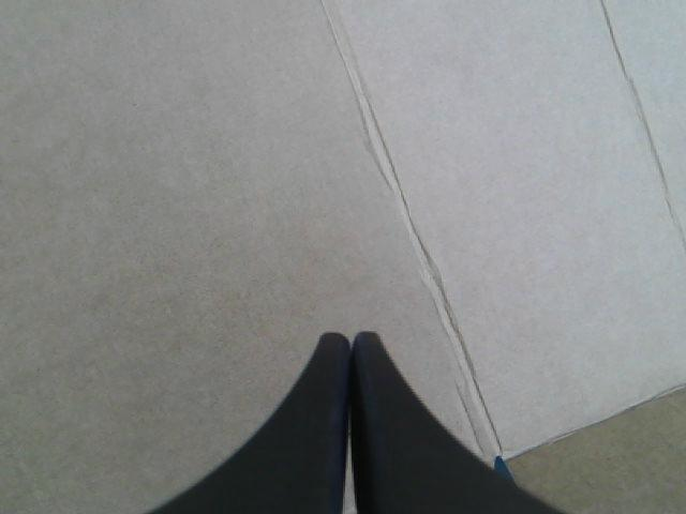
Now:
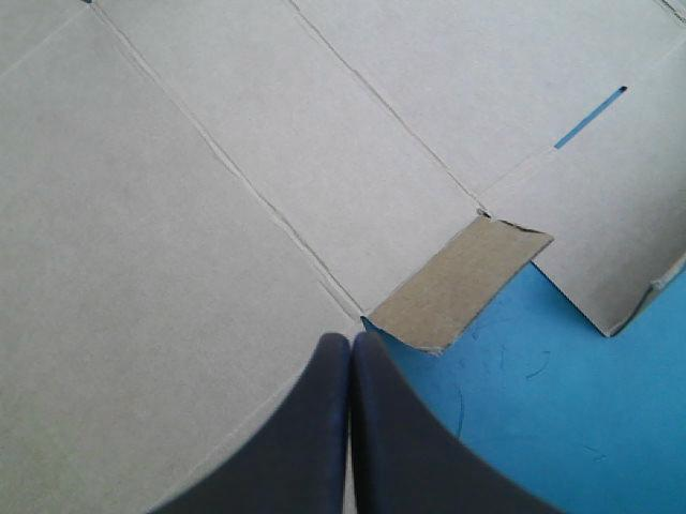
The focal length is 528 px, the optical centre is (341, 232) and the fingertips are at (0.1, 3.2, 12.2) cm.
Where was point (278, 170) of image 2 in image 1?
[454, 200]
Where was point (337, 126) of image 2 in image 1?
[567, 162]
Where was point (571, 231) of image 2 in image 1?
out of view
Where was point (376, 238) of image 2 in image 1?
[560, 354]
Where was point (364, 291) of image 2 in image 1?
[514, 423]
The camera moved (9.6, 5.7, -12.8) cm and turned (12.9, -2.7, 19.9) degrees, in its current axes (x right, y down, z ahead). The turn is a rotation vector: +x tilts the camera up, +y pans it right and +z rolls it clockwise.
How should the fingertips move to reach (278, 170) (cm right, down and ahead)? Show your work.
Same point in image 1: (454, 200)
Lens distortion: small
With the camera's turn undone = (454, 200) rotated by (-12.9, 2.7, -19.9) degrees = (483, 276)
Shift in x = 483 - 278 = 205 px
Pixels from centre = 483 - 341 = 142 px
Depth = (focal length × move right - pixels from centre × move ahead) / shift = (528 × 9.6 - 142 × (-12.8)) / 205 = (5068.8 - (-1817.6)) / 205 = 6886.4 / 205 = 33.6 cm
Right of the camera = (x - centre x) × depth / focal length = (278 - 341) × 33.6 / 528 = -4.0 cm
Down from the camera = (y - centre y) × depth / focal length = (170 - 232) × 33.6 / 528 = -3.9 cm
Offset = (right, down, depth) - fingertips = (-4.0, -3.9, 33.6) - (0.1, 3.2, 12.2) = (-4.1, -7.1, 21.4) cm
Between the fingers? no
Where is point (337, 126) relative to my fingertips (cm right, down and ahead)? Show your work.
Same point in image 1: (567, 162)
Lens distortion: small
With the camera's turn undone = (567, 162) rotated by (-12.9, 2.7, -19.9) degrees = (574, 202)
Shift in x = 574 - 337 = 237 px
Pixels from centre = 574 - 341 = 233 px
Depth = (focal length × move right - pixels from centre × move ahead) / shift = (528 × 9.6 - 233 × (-12.8)) / 237 = (5068.8 - (-2982.4)) / 237 = 8051.2 / 237 = 34.0 cm
Right of the camera = (x - centre x) × depth / focal length = (337 - 341) × 34.0 / 528 = -0.3 cm
Down from the camera = (y - centre y) × depth / focal length = (126 - 232) × 34.0 / 528 = -6.8 cm
Offset = (right, down, depth) - fingertips = (-0.3, -6.8, 34.0) - (0.1, 3.2, 12.2) = (-0.4, -10.0, 21.8) cm
Between the fingers? no
